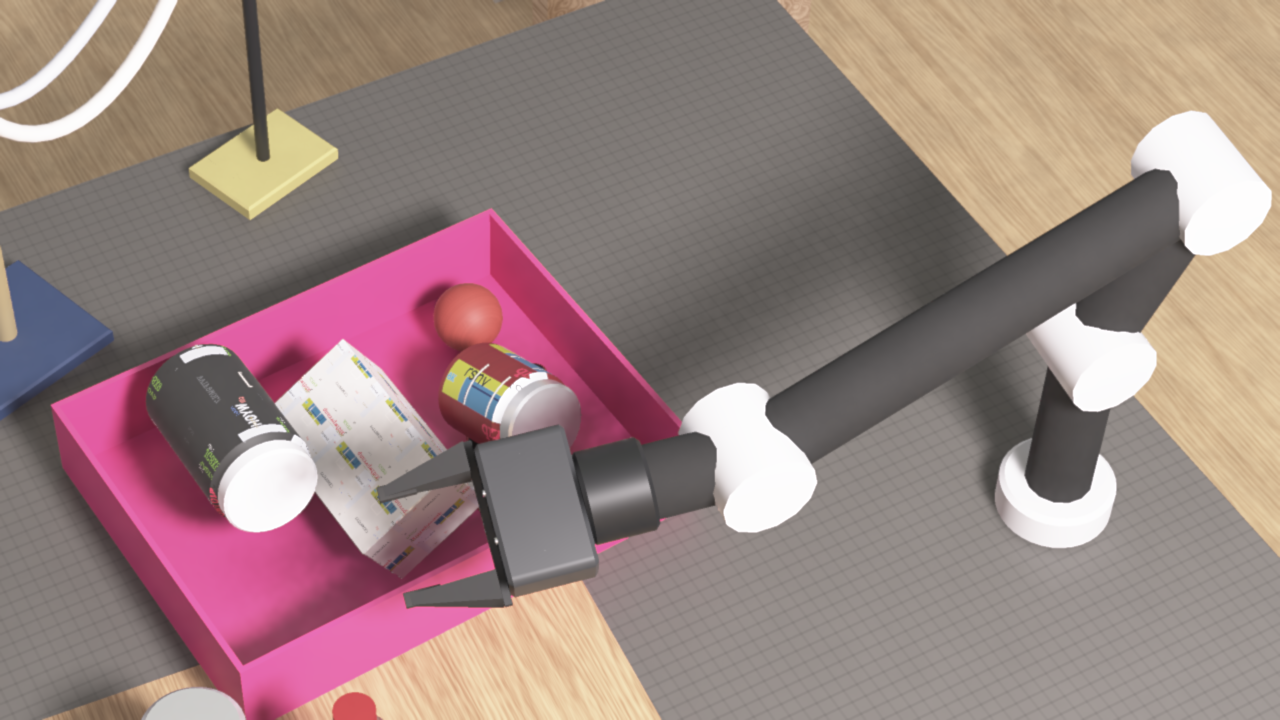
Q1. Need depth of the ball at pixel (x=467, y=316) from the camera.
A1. 7.4 ft

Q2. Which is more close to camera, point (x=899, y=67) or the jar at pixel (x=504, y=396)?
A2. The jar at pixel (x=504, y=396)

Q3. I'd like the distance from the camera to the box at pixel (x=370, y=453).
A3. 6.9 ft

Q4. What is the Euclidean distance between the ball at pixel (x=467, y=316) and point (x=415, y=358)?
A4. 0.2 ft

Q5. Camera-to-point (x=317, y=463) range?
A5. 7.0 ft

